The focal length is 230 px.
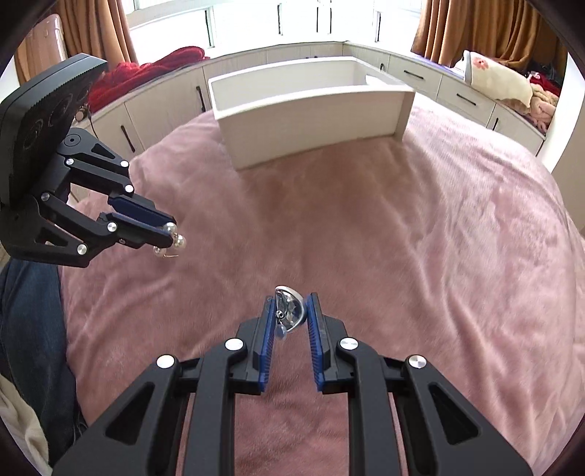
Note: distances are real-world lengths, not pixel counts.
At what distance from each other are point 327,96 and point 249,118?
0.100m

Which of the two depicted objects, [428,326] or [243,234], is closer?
[428,326]

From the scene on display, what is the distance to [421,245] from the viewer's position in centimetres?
21.8

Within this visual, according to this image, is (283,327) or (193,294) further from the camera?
(193,294)

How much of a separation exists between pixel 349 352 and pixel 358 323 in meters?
0.123

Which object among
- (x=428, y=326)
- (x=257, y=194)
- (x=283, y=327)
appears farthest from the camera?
(x=257, y=194)

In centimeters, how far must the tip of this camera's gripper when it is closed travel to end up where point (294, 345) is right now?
7.2

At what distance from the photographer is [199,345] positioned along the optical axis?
0.180m

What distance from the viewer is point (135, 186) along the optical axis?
0.300 meters

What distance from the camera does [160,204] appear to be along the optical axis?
10.65 inches

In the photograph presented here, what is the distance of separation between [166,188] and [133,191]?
0.144 metres

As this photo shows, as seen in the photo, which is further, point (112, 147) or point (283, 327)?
point (112, 147)

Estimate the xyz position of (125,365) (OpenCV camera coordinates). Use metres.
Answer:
(-0.178, 0.130, 0.163)

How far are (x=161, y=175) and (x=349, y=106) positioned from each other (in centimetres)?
29.9

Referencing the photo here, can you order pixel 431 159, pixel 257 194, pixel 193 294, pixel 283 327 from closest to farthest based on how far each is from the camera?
pixel 283 327 → pixel 193 294 → pixel 257 194 → pixel 431 159

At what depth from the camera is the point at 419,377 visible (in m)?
0.055

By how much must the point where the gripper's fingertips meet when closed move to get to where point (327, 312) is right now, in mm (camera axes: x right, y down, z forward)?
(30, 24, 62)

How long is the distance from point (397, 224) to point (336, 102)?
0.569ft

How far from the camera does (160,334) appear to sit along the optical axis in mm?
184

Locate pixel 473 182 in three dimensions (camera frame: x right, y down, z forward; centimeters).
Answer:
(28.1, -9.4, 25.5)

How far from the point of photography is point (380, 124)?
1.002ft

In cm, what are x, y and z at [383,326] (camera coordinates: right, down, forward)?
(8.0, 7.3, 17.8)

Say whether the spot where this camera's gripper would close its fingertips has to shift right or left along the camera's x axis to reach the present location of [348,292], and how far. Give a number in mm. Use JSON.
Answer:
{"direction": "right", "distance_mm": 50}

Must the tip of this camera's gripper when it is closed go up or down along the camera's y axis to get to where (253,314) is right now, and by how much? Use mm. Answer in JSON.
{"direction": "down", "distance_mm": 28}

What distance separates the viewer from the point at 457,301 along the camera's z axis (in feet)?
0.575

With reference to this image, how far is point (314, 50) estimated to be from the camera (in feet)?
3.188

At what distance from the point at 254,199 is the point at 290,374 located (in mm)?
194
